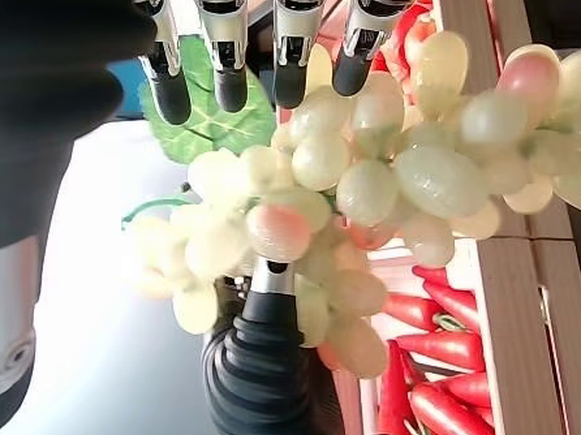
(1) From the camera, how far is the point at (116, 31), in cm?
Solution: Its depth is about 5.9 cm.
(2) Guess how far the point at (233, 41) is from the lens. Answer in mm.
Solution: Approximately 144 mm.
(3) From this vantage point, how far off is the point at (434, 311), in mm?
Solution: Its depth is about 515 mm.
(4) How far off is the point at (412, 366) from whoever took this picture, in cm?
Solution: Approximately 52.7 cm.
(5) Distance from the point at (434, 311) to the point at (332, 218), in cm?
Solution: Close to 36.6 cm.
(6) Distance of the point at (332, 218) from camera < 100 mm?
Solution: No.
